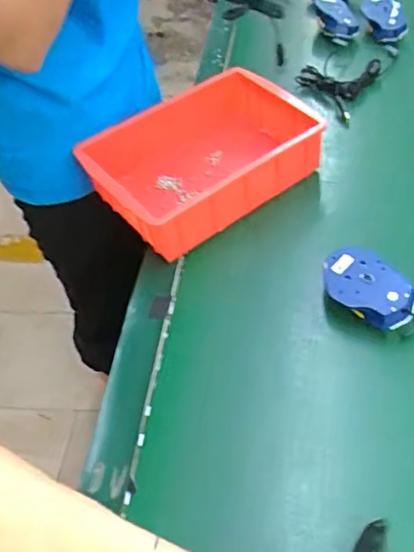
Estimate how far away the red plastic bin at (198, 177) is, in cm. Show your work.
Endpoints: (113, 210), (295, 96)
Physical size ≈ 30.6 cm
Size in the image = √((295 − 113)² + (210 − 96)²) = 215 px
Focal length ≈ 560 px
Depth = focal length × physical size / size in the image = 560 × 30.6 / 215 = 79.7 cm
